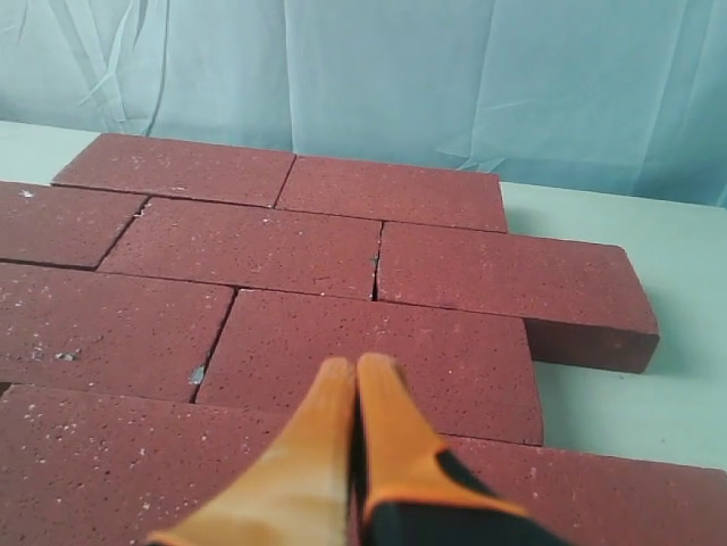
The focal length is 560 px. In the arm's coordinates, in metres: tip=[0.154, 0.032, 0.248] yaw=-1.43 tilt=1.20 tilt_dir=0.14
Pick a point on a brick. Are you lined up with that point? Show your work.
Brick: pixel (576, 292)
Where the gripper would land if lowered straight down: below the image
Error right in the image ≈ 0.194 m
Error up in the image ≈ 0.272 m
Image right, in the arm's axes = (cos(yaw), sin(yaw)) = (cos(-1.43), sin(-1.43)) = (0.140, -0.990)
Image up, in the arm's axes = (-sin(yaw), cos(yaw)) = (0.990, 0.140)
Move = error right · image right + error up · image up = 0.194 · (0.140, -0.990) + 0.272 · (0.990, 0.140) = (0.296, -0.154) m
Goal = tip + move = (0.154, 0.032) + (0.296, -0.154) = (0.450, -0.122) m
Distance to move = √(0.296² + (-0.154)²) = 0.334 m
Lined up (within 0.02 m)? 0.334 ≥ 0.02, so no
